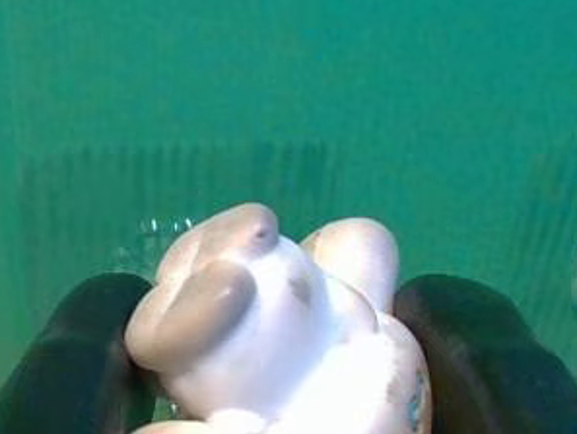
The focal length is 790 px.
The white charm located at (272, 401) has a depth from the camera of 76 mm.
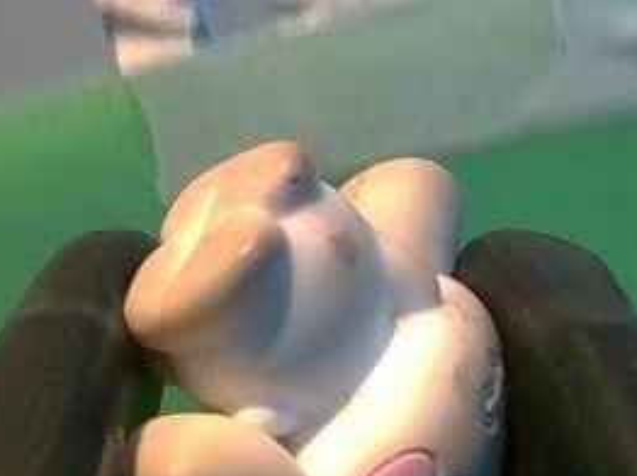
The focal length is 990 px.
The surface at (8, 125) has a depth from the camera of 142 mm.
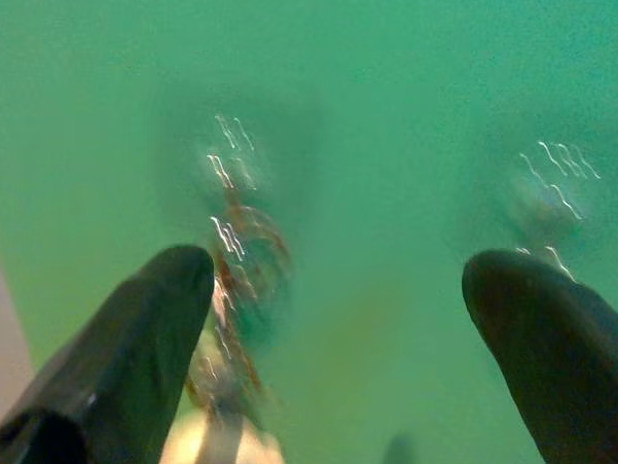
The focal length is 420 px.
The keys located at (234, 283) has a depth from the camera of 167 mm.
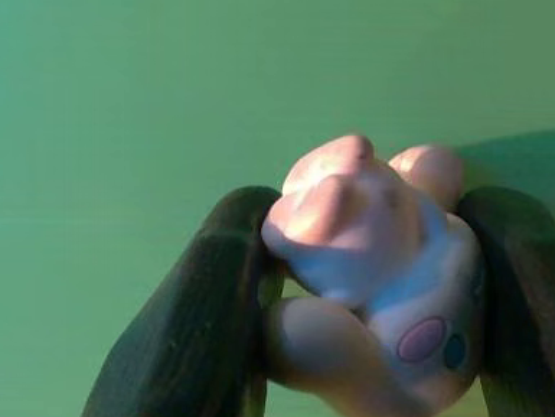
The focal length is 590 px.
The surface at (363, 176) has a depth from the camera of 80 mm.
